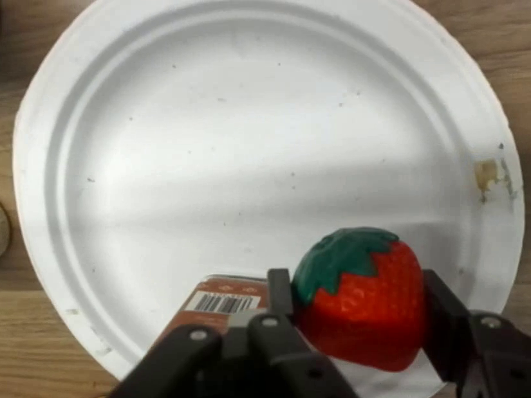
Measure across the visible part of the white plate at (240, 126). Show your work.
True size ~ 20.8 cm
Edge pixels: (18, 204), (506, 120)
Size in the image = sqrt((506 - 18)**2 + (204 - 120)**2) = 495 px
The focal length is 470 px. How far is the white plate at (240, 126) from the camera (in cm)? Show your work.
Distance = focal length * true size / size in the image = 470 * 20.8 / 495 = 19.7 cm
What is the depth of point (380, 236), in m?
0.160
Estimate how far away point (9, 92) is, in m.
0.223
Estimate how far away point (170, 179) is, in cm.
21.9
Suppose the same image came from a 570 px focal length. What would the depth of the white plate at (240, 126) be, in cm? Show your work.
Distance = focal length * true size / size in the image = 570 * 20.8 / 495 = 24.0 cm
